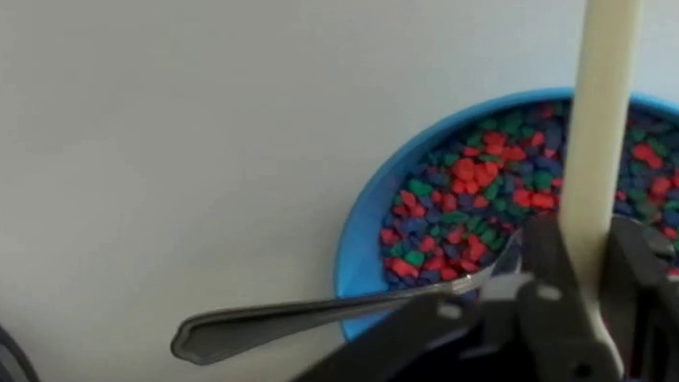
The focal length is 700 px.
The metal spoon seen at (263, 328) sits 0.265 metres from the camera.
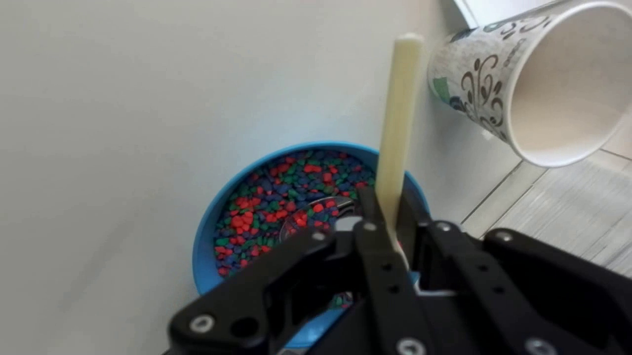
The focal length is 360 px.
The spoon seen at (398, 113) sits 0.144 metres from the camera.
